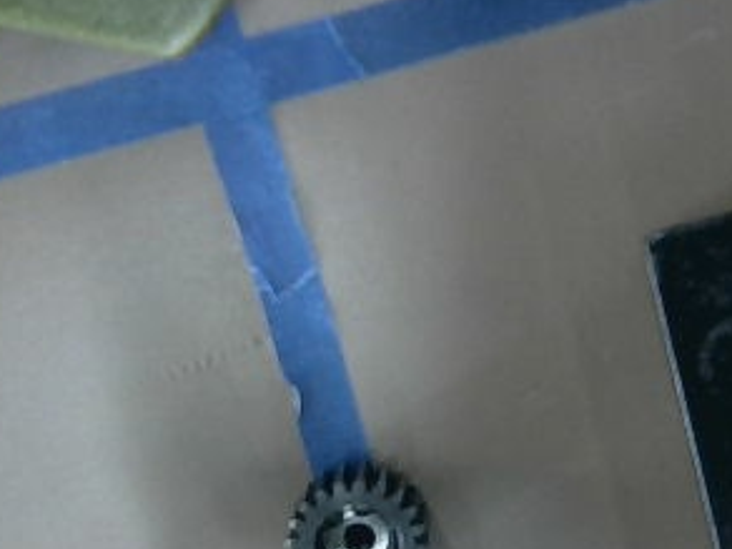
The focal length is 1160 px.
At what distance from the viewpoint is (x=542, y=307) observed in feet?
0.60

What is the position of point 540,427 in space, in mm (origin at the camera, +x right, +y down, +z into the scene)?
(28, 25, 184)

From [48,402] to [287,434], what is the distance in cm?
3.7

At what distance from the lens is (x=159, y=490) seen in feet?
0.62

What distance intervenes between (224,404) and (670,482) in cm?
7.3

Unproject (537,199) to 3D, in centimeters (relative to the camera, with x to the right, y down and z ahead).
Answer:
(2.7, -1.2, 18.0)

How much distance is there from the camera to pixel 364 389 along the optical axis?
0.608 ft

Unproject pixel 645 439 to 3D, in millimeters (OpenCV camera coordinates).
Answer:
(45, 27, 183)

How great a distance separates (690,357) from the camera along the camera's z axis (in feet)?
0.56

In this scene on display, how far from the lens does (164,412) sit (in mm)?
187

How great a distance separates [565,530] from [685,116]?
0.07 m

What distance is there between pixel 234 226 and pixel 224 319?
15 mm

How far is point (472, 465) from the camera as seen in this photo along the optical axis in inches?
7.31

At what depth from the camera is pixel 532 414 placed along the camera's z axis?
184 mm

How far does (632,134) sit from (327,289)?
0.174 feet

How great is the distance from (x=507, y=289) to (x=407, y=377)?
0.02 meters

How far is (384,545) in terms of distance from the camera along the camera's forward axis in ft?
0.59

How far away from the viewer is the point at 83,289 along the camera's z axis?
7.31 inches
